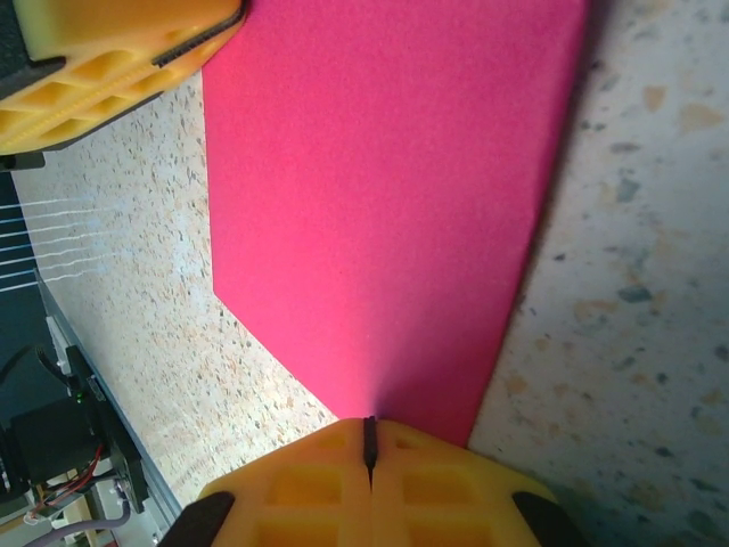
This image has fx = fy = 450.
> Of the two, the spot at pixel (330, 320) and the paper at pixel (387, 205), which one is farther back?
spot at pixel (330, 320)
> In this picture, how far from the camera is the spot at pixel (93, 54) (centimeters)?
7.3
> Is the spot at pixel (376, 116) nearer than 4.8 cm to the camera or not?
Nope.
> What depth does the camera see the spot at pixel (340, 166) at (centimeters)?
8.1
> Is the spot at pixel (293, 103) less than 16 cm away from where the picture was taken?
Yep.
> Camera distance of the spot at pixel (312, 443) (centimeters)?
7.8
